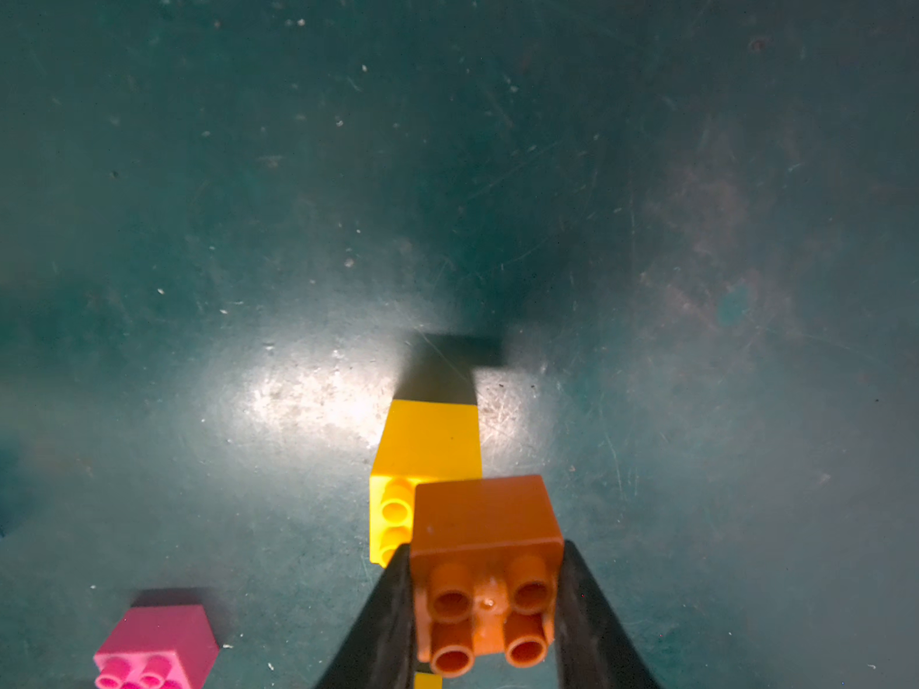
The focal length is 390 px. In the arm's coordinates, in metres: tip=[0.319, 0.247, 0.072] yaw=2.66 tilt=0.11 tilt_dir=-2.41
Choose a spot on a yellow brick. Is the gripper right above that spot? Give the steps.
Yellow brick: at (429, 448)
Where the gripper would land: (474, 569)
Error right in the image: about -0.013 m
Error up in the image: about 0.009 m
Image right, in the arm's axes = (cos(yaw), sin(yaw)) = (cos(2.66), sin(2.66)) = (-0.886, 0.463)
Image up, in the arm's axes = (-sin(yaw), cos(yaw)) = (-0.463, -0.886)
Move = error right * image right + error up * image up = -0.013 * (-0.886, 0.463) + 0.009 * (-0.463, -0.886) = (0.007, -0.014) m
Target = tip + move = (0.319, 0.247) + (0.007, -0.014) = (0.326, 0.233) m
Distance to move = sqrt(0.007^2 + (-0.014)^2) = 0.016 m
Lined up (within 0.02 m)? 0.016 < 0.02, so yes
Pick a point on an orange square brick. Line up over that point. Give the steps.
Orange square brick: at (487, 541)
Where the gripper would land: (474, 569)
Error right in the image: about 0.002 m
Error up in the image: about 0.022 m
Image right, in the arm's axes = (cos(yaw), sin(yaw)) = (cos(2.66), sin(2.66)) = (-0.886, 0.463)
Image up, in the arm's axes = (-sin(yaw), cos(yaw)) = (-0.463, -0.886)
Move = error right * image right + error up * image up = 0.002 * (-0.886, 0.463) + 0.022 * (-0.463, -0.886) = (-0.012, -0.019) m
Target = tip + move = (0.319, 0.247) + (-0.012, -0.019) = (0.307, 0.228) m
Distance to move = sqrt((-0.012)^2 + (-0.019)^2) = 0.022 m
Lined up before the move (within 0.02 m)? 0.022 >= 0.02, so no
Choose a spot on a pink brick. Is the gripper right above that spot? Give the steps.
Pink brick: at (157, 658)
Where the gripper would land: (474, 569)
Error right in the image: about -0.129 m
Error up in the image: about -0.090 m
Image right, in the arm's axes = (cos(yaw), sin(yaw)) = (cos(2.66), sin(2.66)) = (-0.886, 0.463)
Image up, in the arm's axes = (-sin(yaw), cos(yaw)) = (-0.463, -0.886)
Move = error right * image right + error up * image up = -0.129 * (-0.886, 0.463) + (-0.090) * (-0.463, -0.886) = (0.156, 0.020) m
Target = tip + move = (0.319, 0.247) + (0.156, 0.020) = (0.475, 0.267) m
Distance to move = sqrt(0.156^2 + 0.020^2) = 0.157 m
Lined up (within 0.02 m)? 0.157 >= 0.02, so no
